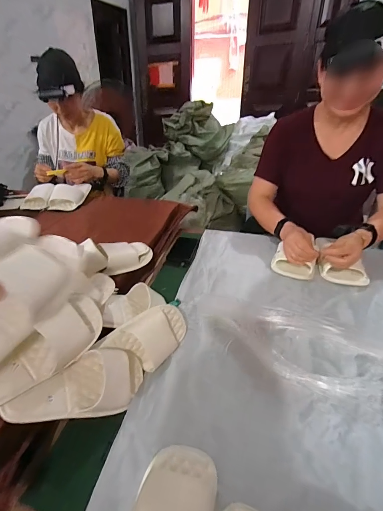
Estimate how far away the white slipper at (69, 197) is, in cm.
114.2
